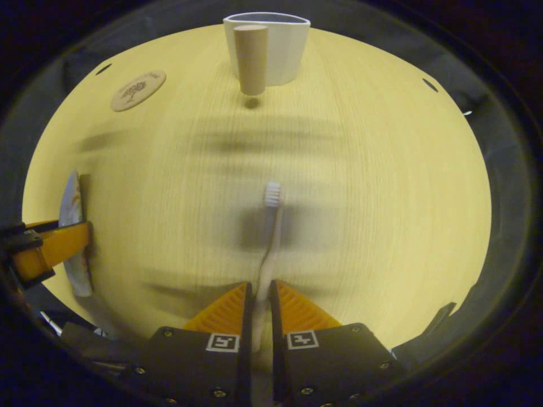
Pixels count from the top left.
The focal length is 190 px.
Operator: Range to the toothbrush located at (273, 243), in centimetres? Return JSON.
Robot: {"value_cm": 14.5}
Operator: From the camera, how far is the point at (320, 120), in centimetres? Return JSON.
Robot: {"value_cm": 16.2}
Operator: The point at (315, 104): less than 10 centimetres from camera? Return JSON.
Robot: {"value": false}
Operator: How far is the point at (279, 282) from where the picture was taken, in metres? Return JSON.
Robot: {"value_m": 0.137}
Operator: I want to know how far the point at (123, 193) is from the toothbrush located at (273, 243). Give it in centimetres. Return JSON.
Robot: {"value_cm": 16.0}
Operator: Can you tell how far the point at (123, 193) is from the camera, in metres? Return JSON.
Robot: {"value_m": 0.140}
